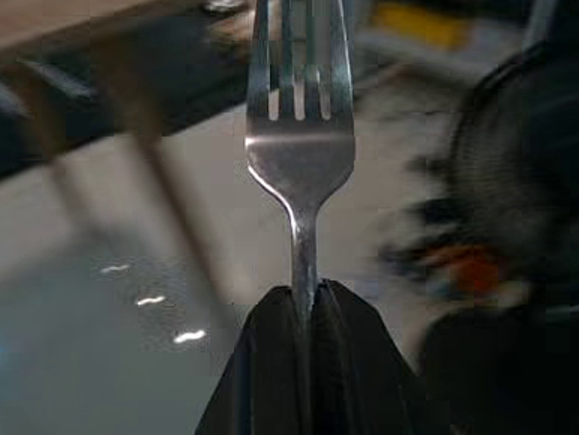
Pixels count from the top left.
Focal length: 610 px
Pixel x=291, y=101 is how far from the camera? Use m. Digits only. -> 0.130
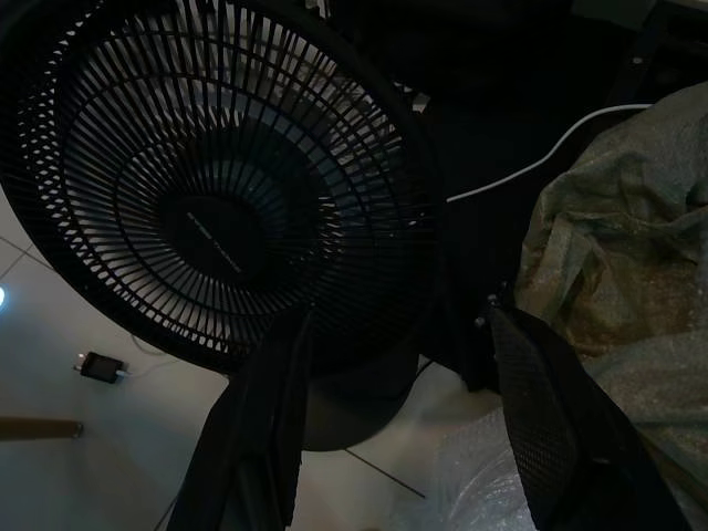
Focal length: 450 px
Pixel x=470, y=75 is how far from the camera? Use m. Digits only. -> 0.836
